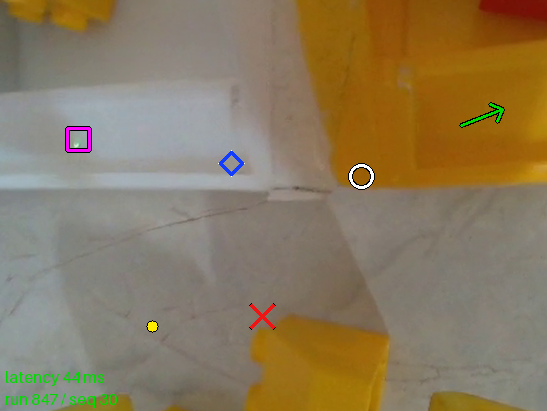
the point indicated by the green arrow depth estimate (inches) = 3
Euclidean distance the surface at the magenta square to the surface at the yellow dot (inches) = 3
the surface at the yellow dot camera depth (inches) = 6
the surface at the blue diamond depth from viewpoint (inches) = 4
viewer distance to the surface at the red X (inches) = 5
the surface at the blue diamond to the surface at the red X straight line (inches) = 2
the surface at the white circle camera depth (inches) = 4
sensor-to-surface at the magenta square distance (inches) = 4
